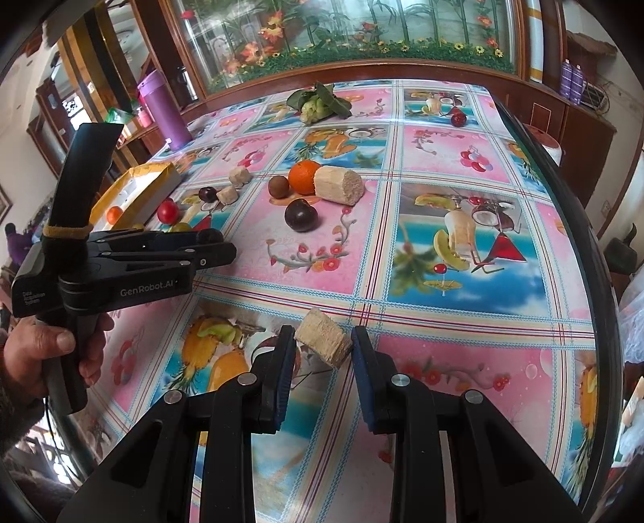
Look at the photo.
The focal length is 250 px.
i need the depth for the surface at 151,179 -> The surface at 151,179 appears at a camera distance of 36 centimetres.
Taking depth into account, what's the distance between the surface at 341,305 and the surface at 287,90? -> The distance from the surface at 341,305 to the surface at 287,90 is 133 centimetres.
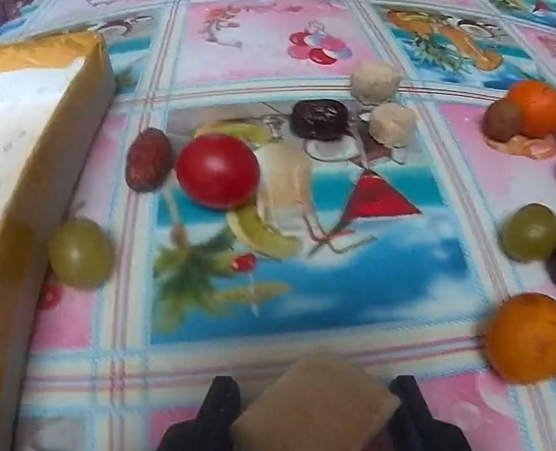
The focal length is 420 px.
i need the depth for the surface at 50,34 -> The surface at 50,34 appears at a camera distance of 28 centimetres.
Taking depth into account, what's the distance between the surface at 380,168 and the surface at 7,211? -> The distance from the surface at 380,168 to the surface at 7,211 is 15 centimetres.
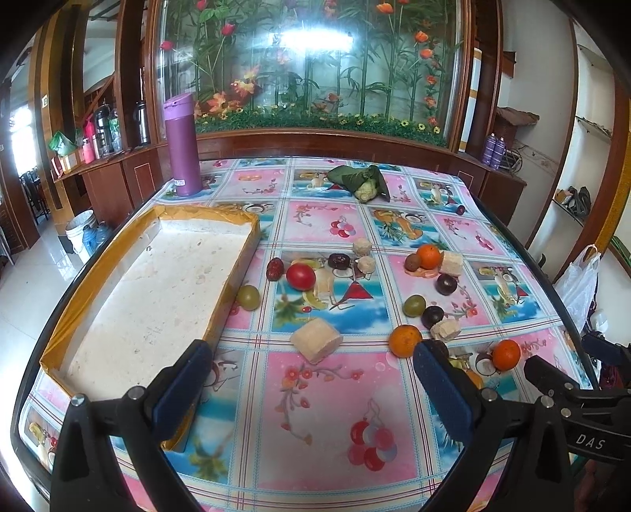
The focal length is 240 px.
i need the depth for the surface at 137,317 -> The surface at 137,317 appears at a camera distance of 22 centimetres.
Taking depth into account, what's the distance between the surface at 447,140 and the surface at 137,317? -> The distance from the surface at 447,140 to the surface at 137,317 is 162 centimetres.
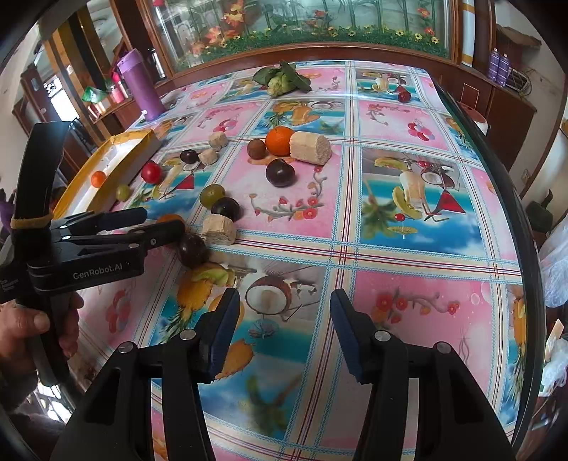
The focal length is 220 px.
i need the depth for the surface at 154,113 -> The surface at 154,113 appears at a camera distance of 44 centimetres.
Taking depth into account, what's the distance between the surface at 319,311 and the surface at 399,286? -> The distance from the surface at 319,311 to the surface at 399,286 is 6 centimetres.
